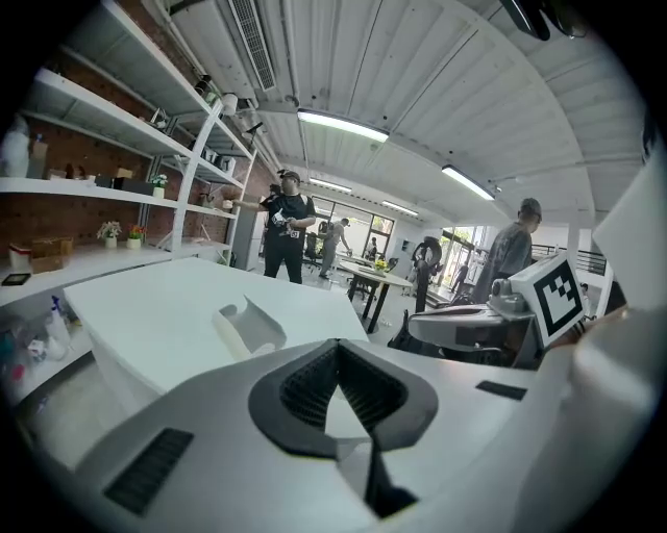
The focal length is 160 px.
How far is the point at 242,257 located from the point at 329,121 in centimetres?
267.4

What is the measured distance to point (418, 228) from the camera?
5130 millimetres

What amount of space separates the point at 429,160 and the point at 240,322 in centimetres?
301.4

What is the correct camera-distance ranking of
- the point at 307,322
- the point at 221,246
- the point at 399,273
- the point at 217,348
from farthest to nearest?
the point at 399,273 → the point at 221,246 → the point at 307,322 → the point at 217,348

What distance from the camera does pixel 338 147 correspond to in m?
2.739

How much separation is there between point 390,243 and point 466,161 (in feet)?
11.160

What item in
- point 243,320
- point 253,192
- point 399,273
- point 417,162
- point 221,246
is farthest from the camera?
point 399,273

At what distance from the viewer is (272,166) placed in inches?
137.87

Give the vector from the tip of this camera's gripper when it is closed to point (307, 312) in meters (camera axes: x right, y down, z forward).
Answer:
(-0.092, 0.100, 0.371)

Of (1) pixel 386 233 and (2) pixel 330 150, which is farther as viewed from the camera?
(1) pixel 386 233

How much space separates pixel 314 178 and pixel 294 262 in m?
3.262

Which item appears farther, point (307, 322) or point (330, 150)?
point (330, 150)

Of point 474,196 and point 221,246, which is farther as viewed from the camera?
point 474,196

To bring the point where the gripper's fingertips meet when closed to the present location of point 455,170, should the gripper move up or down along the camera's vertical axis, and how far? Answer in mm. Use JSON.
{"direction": "up", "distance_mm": 1444}

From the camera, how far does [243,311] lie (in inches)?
14.61

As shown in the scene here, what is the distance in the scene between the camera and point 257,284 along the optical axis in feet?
1.889

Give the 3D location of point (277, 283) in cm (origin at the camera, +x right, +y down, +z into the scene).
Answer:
(-24.3, 8.3, 65.0)

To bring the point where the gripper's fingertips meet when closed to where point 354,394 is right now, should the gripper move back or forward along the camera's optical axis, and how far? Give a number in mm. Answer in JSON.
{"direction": "back", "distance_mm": 32}

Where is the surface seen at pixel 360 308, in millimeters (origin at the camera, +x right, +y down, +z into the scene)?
(467, 806, 2777)

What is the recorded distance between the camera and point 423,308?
0.656 meters

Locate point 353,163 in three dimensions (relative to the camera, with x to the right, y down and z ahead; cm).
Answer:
(44.6, -231.9, 324.1)

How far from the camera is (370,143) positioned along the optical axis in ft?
7.758

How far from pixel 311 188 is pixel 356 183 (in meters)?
1.856

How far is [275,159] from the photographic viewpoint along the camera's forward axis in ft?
9.981

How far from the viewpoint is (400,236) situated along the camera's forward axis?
5093 millimetres

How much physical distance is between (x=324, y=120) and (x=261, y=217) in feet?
6.843

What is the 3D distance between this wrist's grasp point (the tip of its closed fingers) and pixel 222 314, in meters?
0.357
